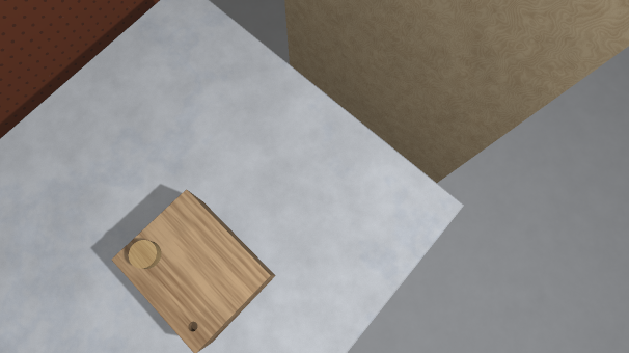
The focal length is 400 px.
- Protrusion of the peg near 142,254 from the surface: 1.4 centimetres
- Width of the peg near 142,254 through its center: 3.0 centimetres
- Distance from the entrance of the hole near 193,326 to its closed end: 1.3 centimetres
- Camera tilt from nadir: 14 degrees
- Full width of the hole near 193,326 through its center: 1.0 centimetres
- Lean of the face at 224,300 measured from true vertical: 90 degrees
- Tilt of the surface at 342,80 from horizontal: 90 degrees
